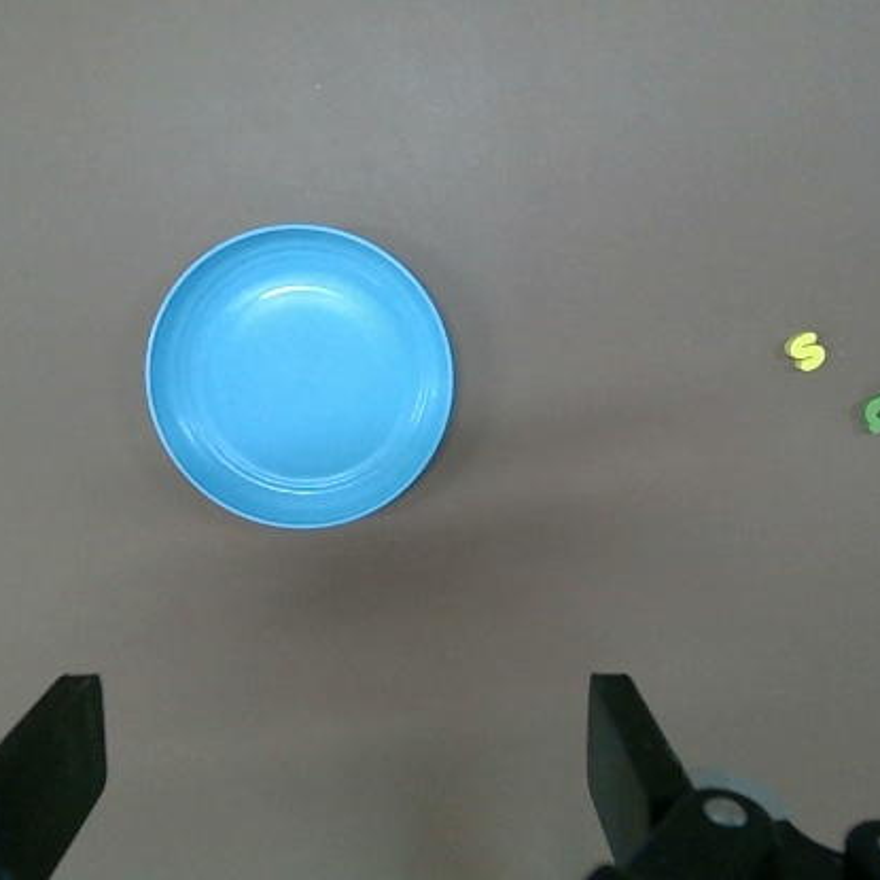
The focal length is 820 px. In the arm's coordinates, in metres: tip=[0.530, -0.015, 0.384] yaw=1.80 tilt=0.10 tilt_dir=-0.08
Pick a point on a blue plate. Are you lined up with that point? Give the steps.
Blue plate: pixel (297, 361)
Where the gripper would land: (402, 369)
Offset right in the image ~ -0.069 m
Offset up in the image ~ 0.006 m
Image right, in the arm's axes = (cos(yaw), sin(yaw)) = (cos(1.80), sin(1.80)) = (-0.227, 0.974)
Image up, in the arm's axes = (-sin(yaw), cos(yaw)) = (-0.974, -0.227)
Move = offset right * image right + offset up * image up = -0.069 * (-0.227, 0.974) + 0.006 * (-0.974, -0.227) = (0.010, -0.069) m
Goal = tip + move = (0.530, -0.015) + (0.010, -0.069) = (0.540, -0.084) m
Distance to move = sqrt(0.010**2 + (-0.069)**2) = 0.070 m
Lined up (within 0.02 m)? 0.070 >= 0.02, so no
